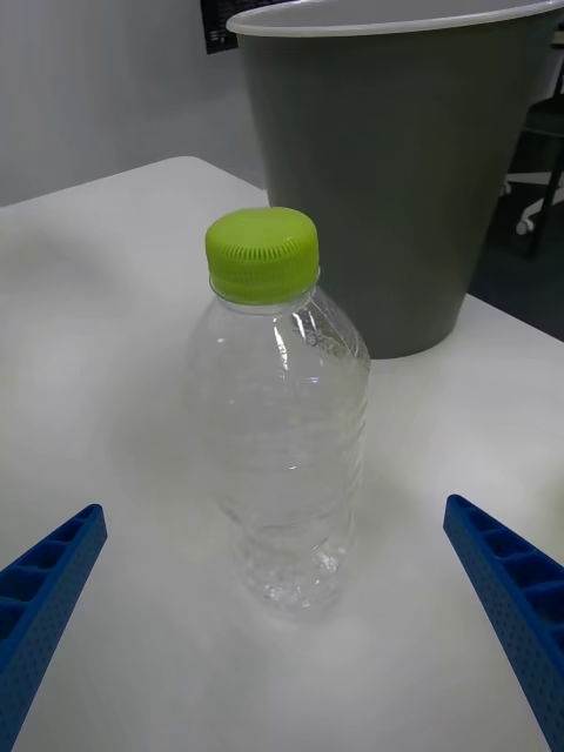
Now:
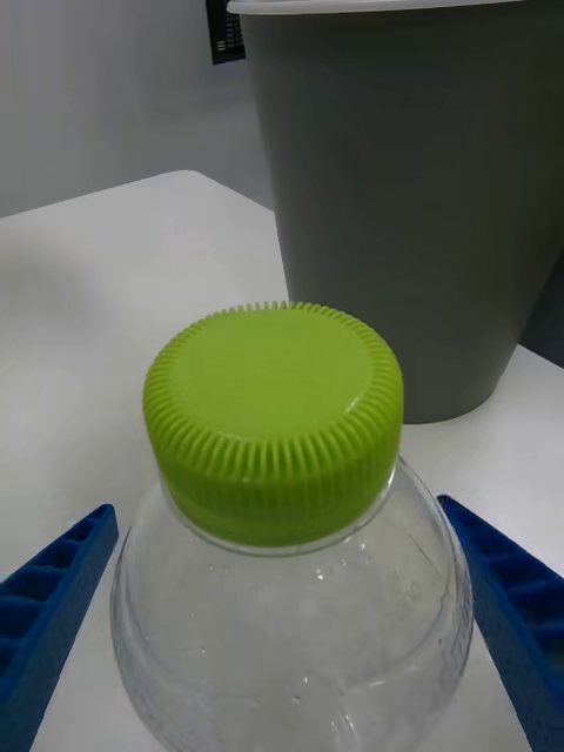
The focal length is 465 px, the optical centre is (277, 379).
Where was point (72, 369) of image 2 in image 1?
[97, 326]
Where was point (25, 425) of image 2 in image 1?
[62, 370]
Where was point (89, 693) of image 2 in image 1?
[134, 545]
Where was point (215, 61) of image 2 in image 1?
[209, 51]
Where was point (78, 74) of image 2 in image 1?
[76, 66]
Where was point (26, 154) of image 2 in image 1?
[28, 144]
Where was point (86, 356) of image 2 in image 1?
[108, 316]
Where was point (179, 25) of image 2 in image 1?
[172, 16]
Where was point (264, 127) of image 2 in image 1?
[257, 118]
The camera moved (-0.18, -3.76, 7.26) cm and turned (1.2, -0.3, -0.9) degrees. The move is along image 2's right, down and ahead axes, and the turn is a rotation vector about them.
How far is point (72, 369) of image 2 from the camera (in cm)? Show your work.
Same point in image 1: (97, 326)
Lens distortion: small
Without the rotation = (97, 326) rotated by (-1.2, 0.3, 0.9) degrees = (101, 333)
Parallax in y = 333 - 369 = -36 px
Pixels from centre = 333 - 379 = -46 px
Depth = (focal length * move down - pixels from centre * move ahead) / parallax = (465 * (-3.76) - (-46) * 7.26) / (-36) = (-1748.4 - (-333.96)) / (-36) = -1414.44 / (-36) = 39.3 cm
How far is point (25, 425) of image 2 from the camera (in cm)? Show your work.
Same point in image 1: (62, 370)
Lens distortion: small
Without the rotation = (62, 370) rotated by (-1.2, 0.3, 0.9) degrees = (65, 376)
Parallax in y = 376 - 425 = -49 px
Pixels from centre = 376 - 379 = -3 px
Depth = (focal length * move down - pixels from centre * move ahead) / parallax = (465 * (-3.76) - (-3) * 7.26) / (-49) = (-1748.4 - (-21.78)) / (-49) = -1726.62 / (-49) = 35.2 cm
